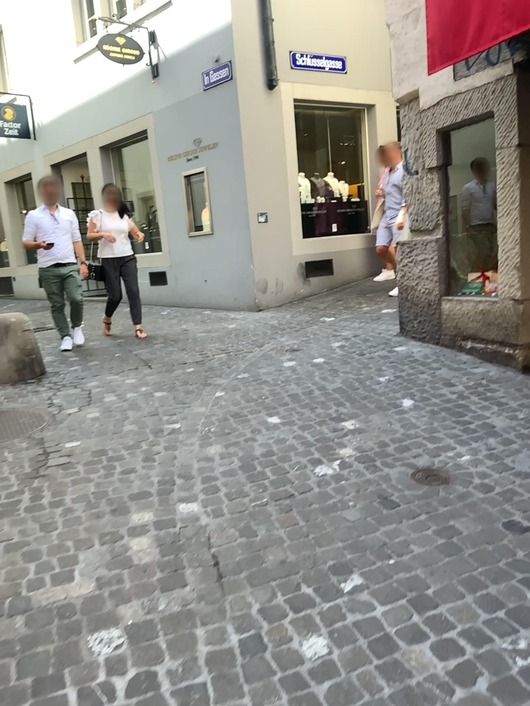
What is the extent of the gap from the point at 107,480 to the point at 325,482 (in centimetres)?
108

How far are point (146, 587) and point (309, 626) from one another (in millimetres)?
610

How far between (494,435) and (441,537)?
1.07 m

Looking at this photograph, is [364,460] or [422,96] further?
[422,96]

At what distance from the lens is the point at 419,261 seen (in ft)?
15.7

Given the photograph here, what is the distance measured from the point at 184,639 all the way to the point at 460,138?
4044mm

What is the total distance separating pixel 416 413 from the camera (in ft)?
11.6

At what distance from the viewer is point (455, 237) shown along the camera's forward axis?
480 centimetres

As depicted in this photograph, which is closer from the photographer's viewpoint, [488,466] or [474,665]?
[474,665]

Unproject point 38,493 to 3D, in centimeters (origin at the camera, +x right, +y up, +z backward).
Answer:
(-109, -68, -282)

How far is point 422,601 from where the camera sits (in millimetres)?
1909

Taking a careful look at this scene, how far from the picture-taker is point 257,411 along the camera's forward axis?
380 centimetres

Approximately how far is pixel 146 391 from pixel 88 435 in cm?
88

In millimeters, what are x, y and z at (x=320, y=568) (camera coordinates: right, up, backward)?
(196, -786, -2133)

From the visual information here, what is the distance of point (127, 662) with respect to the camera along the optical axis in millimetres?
1742

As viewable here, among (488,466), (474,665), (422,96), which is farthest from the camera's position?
(422,96)

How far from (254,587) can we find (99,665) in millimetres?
560

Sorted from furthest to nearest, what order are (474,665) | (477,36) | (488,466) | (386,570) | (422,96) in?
(422,96)
(477,36)
(488,466)
(386,570)
(474,665)

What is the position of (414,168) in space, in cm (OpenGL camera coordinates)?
(118, 146, -472)

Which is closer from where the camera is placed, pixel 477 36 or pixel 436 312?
pixel 477 36

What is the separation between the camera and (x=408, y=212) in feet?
15.8

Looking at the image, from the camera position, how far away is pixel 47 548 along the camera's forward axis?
7.69ft

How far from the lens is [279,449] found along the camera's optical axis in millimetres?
3180
